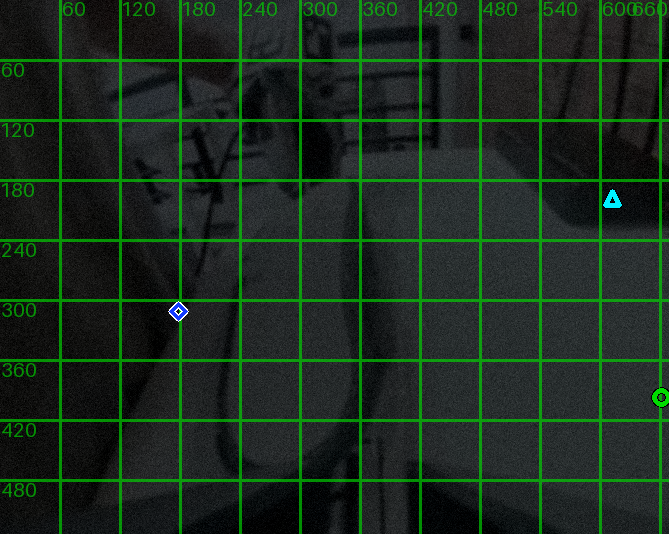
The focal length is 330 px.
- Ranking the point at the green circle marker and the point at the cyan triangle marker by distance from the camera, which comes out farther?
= point at the cyan triangle marker
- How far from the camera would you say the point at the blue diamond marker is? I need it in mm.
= 283
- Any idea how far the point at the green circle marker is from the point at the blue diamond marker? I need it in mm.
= 367
